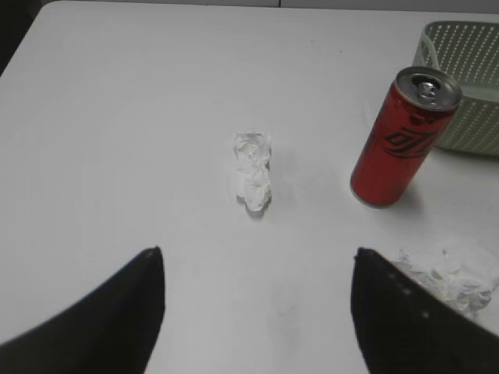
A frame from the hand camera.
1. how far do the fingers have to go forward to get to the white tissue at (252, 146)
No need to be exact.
31 cm ahead.
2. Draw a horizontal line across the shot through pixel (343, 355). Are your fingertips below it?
No.
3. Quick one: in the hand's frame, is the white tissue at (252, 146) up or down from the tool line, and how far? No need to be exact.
The gripper should go 5 cm down.
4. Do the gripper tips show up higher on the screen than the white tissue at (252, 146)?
No.
